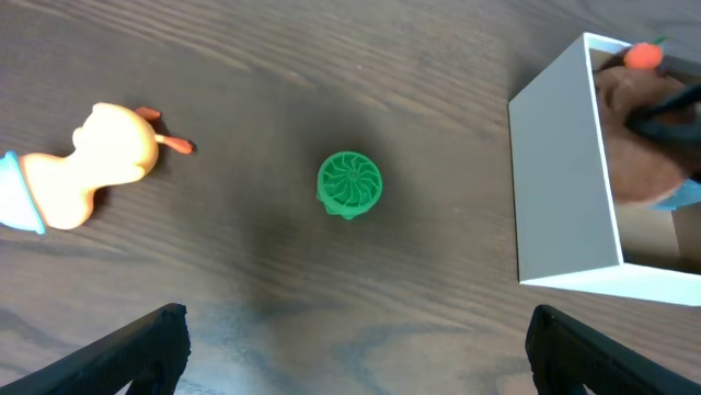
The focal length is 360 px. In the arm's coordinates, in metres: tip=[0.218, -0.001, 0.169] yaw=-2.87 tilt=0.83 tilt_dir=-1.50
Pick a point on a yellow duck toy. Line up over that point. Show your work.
Yellow duck toy: pixel (95, 164)
Spot straight below the gripper: (299, 326)
Offset right in the image ≈ -0.145 m
Offset up in the image ≈ 0.099 m
Image right, in the arm's axes = (cos(yaw), sin(yaw)) = (cos(-2.87), sin(-2.87)) = (-0.963, -0.268)
Image up, in the arm's axes = (-sin(yaw), cos(yaw)) = (0.268, -0.963)
Move = offset right * image right + offset up * image up = -0.145 * (-0.963, -0.268) + 0.099 * (0.268, -0.963) = (0.166, -0.056) m
Goal = tip + move = (0.218, -0.001) + (0.166, -0.056) = (0.384, -0.057) m
Length of the move = sqrt(0.166^2 + (-0.056)^2) = 0.175 m
Already lined up (within 0.02 m)? 0.175 >= 0.02, so no
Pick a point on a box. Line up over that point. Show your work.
Box: pixel (565, 180)
Spot straight below the gripper: (299, 326)
Offset right in the image ≈ 0.190 m
Offset up in the image ≈ 0.105 m
Image right, in the arm's axes = (cos(yaw), sin(yaw)) = (cos(-2.87), sin(-2.87)) = (-0.963, -0.268)
Image up, in the arm's axes = (-sin(yaw), cos(yaw)) = (0.268, -0.963)
Move = offset right * image right + offset up * image up = 0.190 * (-0.963, -0.268) + 0.105 * (0.268, -0.963) = (-0.155, -0.152) m
Goal = tip + move = (0.218, -0.001) + (-0.155, -0.152) = (0.063, -0.153) m
Length of the move = sqrt((-0.155)^2 + (-0.152)^2) = 0.217 m
Already lined up (within 0.02 m)? 0.217 >= 0.02, so no
